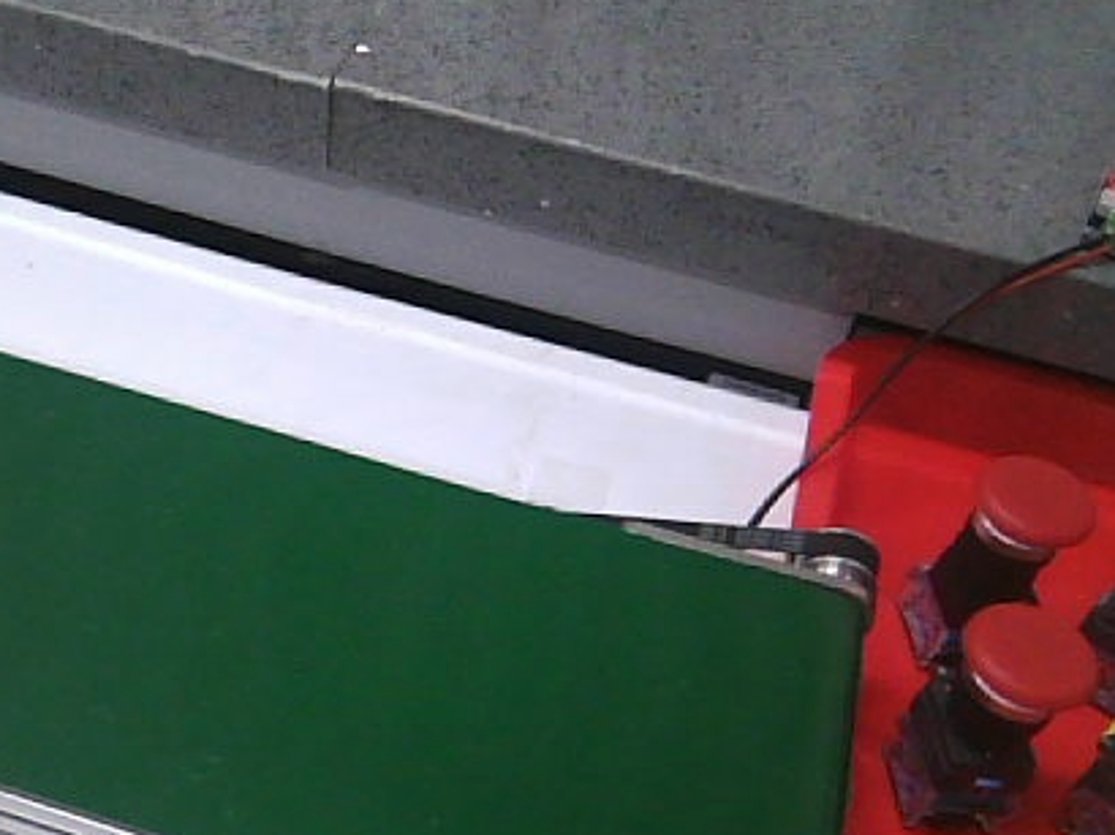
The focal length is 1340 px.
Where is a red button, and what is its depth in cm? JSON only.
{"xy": [1034, 665], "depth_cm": 38.3}
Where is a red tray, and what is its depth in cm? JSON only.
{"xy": [961, 406], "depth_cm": 54.1}
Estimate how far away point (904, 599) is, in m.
0.489
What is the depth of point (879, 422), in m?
0.558
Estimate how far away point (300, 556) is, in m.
0.399
